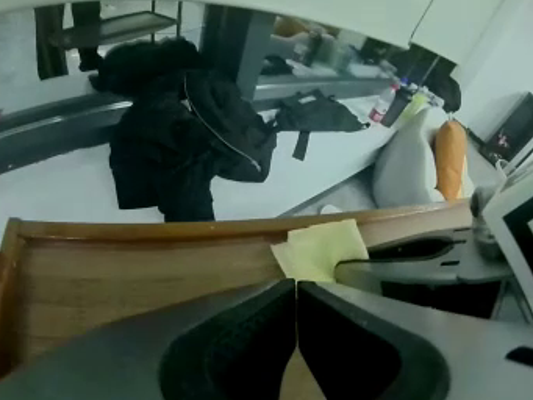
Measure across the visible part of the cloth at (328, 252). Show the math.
True span ~ 7.1 cm
Edges: (278, 266), (363, 243)
Span in pixels = sqrt((363 - 278)**2 + (266 - 243)**2) = 88 px
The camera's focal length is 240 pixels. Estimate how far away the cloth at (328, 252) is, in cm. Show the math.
Depth = focal length * true span / span in pixels = 240 * 7.1 / 88 = 19.4 cm
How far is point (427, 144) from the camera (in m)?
0.96
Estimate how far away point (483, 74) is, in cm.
209.5
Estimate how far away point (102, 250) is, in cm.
13.8
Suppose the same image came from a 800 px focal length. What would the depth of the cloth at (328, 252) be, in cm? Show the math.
Depth = focal length * true span / span in pixels = 800 * 7.1 / 88 = 64.5 cm
